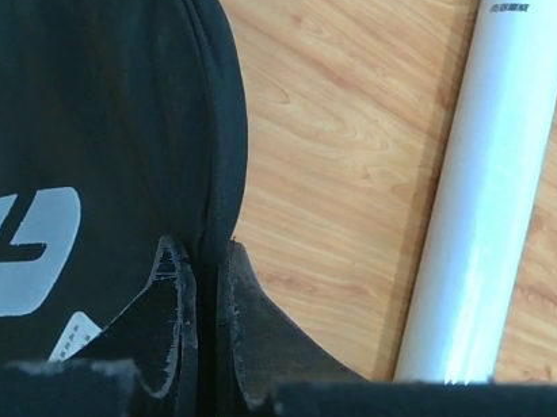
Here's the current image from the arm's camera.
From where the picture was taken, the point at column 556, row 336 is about 23.7 inches away.
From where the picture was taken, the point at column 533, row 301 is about 22.5 inches away.
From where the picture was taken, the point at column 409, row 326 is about 18.2 inches away.
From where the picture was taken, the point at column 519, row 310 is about 22.1 inches away.
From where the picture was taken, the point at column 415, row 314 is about 18.0 inches away.
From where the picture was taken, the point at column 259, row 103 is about 14.7 inches away.
